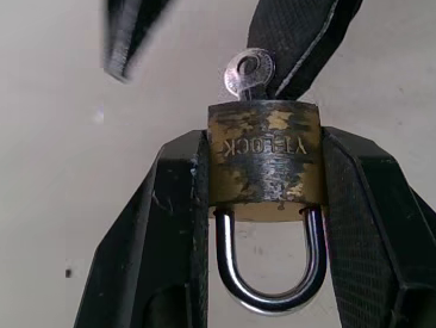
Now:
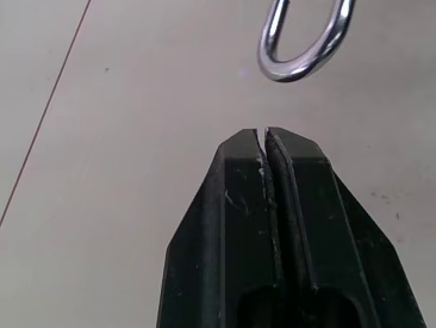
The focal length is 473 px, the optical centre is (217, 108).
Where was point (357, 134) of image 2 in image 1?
hidden
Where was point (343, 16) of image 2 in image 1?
moved
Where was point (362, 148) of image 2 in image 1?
hidden
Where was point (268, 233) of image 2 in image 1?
on the gripper
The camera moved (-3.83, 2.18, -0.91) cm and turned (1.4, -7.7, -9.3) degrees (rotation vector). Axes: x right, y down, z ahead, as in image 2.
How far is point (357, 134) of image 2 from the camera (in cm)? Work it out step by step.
Match in image 1: hidden, so can't triangulate
Estimated depth ≈ 19.5 cm
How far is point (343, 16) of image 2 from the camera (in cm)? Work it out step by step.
Match in image 1: it moved, so can't triangulate
Estimated depth ≈ 9.7 cm
